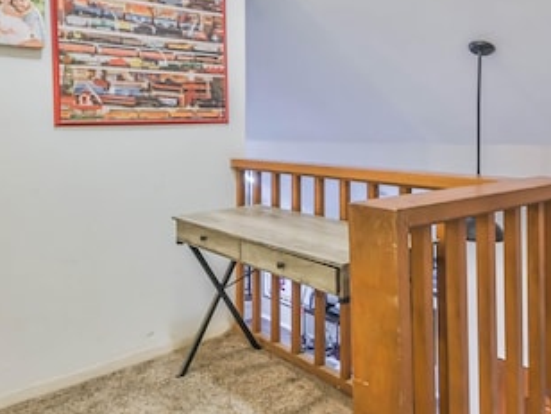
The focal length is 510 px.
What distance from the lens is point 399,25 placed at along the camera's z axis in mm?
2482

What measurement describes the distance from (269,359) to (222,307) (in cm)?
38

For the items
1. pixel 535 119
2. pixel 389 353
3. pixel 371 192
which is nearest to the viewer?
pixel 389 353

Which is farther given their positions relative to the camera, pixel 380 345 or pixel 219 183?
pixel 219 183

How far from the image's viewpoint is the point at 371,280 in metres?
0.93

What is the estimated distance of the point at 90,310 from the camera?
2215 millimetres

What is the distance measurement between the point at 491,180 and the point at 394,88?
155cm

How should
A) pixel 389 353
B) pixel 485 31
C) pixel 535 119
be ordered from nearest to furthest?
pixel 389 353 < pixel 485 31 < pixel 535 119

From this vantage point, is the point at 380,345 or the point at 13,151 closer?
the point at 380,345

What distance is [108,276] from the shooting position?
88.4 inches

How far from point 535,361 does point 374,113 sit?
7.09 ft

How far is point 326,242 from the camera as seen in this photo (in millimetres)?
1632

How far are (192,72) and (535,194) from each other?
1.60 metres

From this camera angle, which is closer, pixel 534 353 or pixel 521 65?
pixel 534 353

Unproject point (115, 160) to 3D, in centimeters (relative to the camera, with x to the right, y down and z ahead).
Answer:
(-69, -21, 219)

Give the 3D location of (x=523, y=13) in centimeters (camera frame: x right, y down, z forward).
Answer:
(106, -83, 212)

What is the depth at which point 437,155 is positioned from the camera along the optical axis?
11.1 ft

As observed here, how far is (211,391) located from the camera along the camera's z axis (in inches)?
84.9

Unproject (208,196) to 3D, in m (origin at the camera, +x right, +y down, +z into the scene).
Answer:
(-0.33, -0.06, 2.51)

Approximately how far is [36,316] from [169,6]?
1413mm

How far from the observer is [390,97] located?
3031mm

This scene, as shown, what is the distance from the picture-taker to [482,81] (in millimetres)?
2577

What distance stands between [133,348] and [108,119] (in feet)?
3.34
